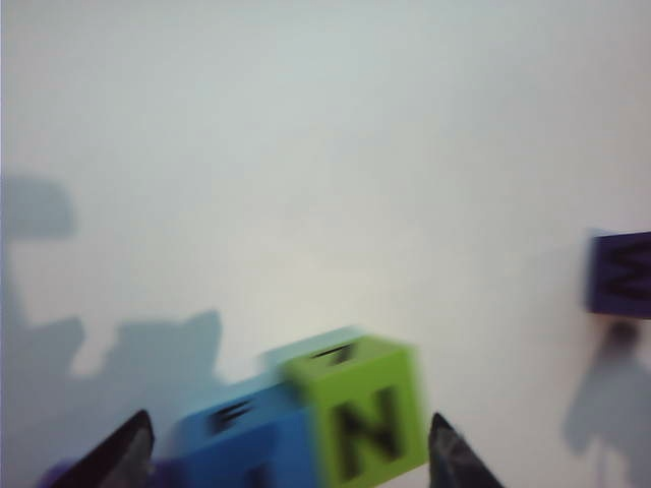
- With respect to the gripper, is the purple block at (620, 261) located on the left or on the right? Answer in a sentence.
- It's right for the purple block at (620, 261).
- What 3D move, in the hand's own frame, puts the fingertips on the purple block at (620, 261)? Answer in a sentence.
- It's 18.6 cm right, 7.0 cm down and 18.5 cm forward.
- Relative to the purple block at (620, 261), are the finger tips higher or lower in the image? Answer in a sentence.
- The finger tips are lower in the image.
